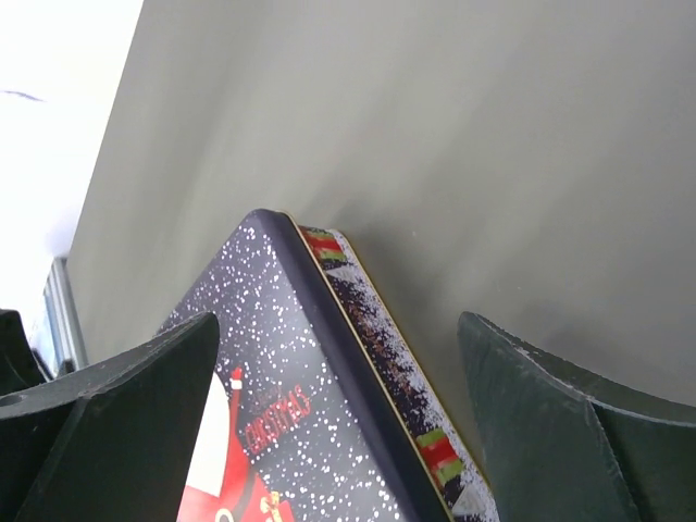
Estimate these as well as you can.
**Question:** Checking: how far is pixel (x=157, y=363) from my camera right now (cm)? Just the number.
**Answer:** 10

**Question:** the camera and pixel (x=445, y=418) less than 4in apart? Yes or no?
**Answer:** No.

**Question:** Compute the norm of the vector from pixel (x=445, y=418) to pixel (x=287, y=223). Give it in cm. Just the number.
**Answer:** 11

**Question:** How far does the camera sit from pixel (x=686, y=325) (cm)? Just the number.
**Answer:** 13

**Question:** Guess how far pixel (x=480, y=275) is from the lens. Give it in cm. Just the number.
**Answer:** 18

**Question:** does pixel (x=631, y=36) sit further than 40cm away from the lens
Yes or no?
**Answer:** No.

